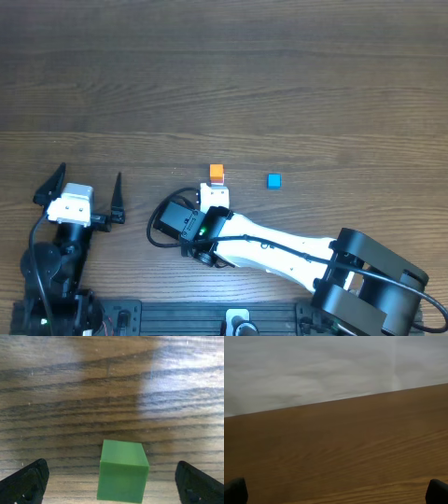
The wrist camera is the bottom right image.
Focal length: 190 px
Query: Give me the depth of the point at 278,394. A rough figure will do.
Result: Depth: 0.62 m.
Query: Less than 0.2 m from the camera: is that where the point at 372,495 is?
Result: no
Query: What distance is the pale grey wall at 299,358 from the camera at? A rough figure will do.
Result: The depth is 0.57 m.
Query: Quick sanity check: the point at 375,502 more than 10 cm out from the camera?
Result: yes
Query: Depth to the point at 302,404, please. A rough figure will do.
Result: Depth: 0.65 m.
